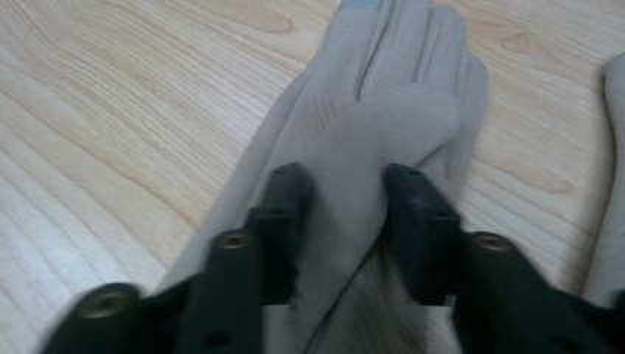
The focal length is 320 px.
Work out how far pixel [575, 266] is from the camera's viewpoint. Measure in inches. The camera is 4.2 in from pixel [575, 266].
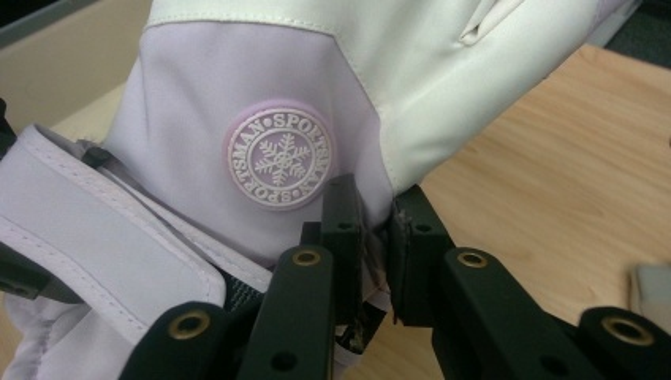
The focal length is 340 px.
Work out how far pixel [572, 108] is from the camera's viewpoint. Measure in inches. The camera is 11.8 in from pixel [572, 108].
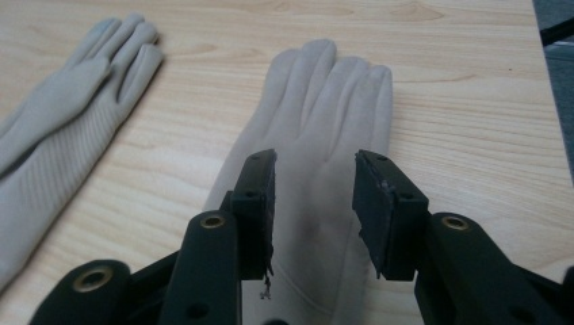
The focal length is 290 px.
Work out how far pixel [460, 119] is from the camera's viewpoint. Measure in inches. The camera is 6.7 in from pixel [460, 119].
